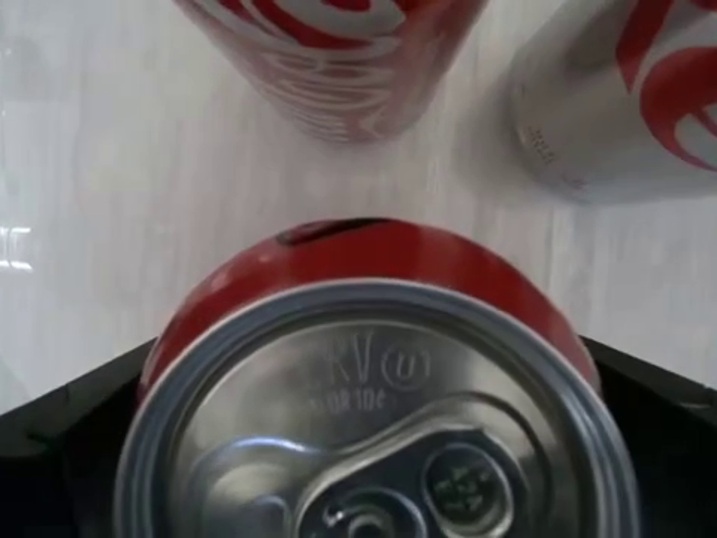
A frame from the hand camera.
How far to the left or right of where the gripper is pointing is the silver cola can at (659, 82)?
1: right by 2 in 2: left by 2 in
1
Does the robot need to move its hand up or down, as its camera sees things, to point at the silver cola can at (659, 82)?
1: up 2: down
1
